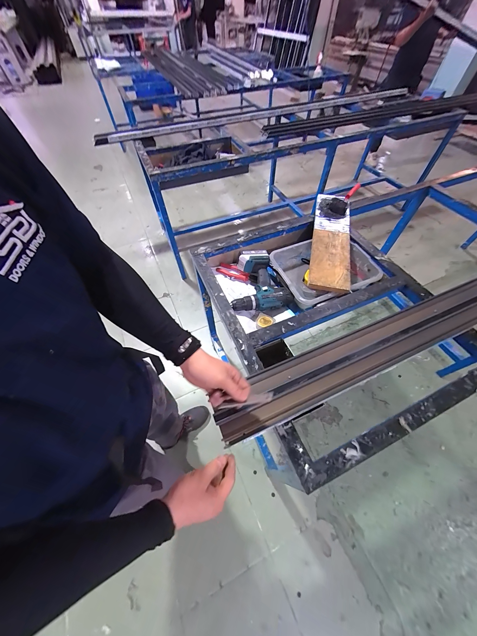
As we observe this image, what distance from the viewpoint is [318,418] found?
128.4cm

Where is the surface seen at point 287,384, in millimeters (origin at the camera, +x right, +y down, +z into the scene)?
(117, 157, 524)

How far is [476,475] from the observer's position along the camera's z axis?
113.1 centimetres

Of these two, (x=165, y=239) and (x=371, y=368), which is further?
(x=165, y=239)

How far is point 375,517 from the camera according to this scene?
3.433 feet

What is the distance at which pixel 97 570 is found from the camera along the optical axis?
0.291m

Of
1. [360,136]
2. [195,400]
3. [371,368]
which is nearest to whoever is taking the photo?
[371,368]

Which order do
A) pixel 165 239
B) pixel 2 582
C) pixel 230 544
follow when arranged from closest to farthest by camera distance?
pixel 2 582
pixel 230 544
pixel 165 239

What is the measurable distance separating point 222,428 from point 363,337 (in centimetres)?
42.8

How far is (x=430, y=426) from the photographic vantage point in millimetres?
1278

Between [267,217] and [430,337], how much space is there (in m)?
2.070

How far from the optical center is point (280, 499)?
1066 mm

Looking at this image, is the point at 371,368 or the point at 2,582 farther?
the point at 371,368

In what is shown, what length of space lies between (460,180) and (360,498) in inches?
70.59

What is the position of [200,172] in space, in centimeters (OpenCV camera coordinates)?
(-23.2, -88.3, 134.4)

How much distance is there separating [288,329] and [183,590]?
3.897ft

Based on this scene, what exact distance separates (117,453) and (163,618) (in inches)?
43.85

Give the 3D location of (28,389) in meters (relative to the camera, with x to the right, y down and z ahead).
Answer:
(-0.176, 0.060, 0.186)

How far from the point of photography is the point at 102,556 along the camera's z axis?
0.992 ft

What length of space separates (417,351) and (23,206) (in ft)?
2.525

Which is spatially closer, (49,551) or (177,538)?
(49,551)

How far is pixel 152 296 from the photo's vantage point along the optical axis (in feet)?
1.360

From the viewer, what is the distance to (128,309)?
380mm
